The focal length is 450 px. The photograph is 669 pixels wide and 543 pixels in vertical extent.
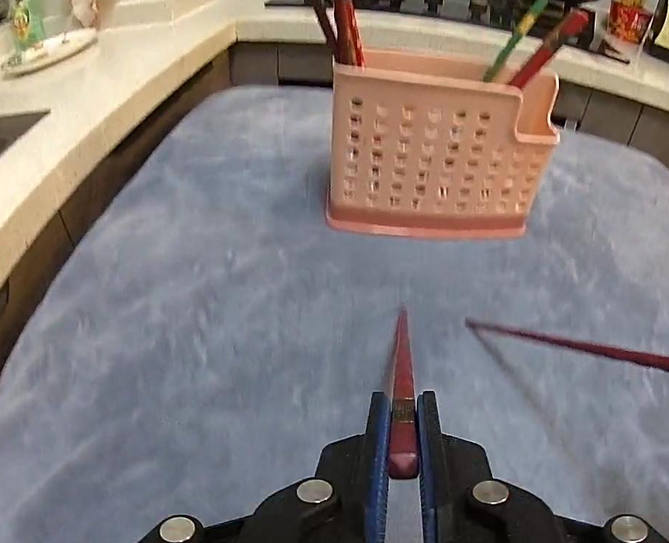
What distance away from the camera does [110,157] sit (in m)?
0.47

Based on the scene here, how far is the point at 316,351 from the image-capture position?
302mm

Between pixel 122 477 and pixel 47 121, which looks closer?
pixel 122 477

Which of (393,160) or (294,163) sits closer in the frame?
(393,160)

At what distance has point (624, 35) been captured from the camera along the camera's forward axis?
902 mm

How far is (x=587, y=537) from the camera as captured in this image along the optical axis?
0.180ft

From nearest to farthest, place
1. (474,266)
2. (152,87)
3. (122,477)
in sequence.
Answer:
(122,477) → (474,266) → (152,87)

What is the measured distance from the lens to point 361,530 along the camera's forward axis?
0.07 meters

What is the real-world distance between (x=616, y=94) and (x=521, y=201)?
557 millimetres

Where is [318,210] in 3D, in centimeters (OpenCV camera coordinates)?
(-1.5, -5.5, 40.7)

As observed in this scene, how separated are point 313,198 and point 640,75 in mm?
739

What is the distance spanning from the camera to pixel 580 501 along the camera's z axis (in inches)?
8.70

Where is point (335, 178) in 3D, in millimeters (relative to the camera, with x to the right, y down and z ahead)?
(0, -76, 363)

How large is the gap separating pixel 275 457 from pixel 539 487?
162 millimetres

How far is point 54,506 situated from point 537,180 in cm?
44.5

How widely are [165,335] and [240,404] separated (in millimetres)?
80

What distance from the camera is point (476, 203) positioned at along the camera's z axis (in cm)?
36.5

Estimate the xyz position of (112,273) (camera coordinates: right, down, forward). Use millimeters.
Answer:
(-188, 0, 346)

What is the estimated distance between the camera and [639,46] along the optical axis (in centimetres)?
88.8

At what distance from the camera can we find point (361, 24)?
27.45 inches

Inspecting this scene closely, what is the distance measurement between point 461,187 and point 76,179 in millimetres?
379

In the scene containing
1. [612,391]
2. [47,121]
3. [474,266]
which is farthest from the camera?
[47,121]

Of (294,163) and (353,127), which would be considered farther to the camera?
(294,163)
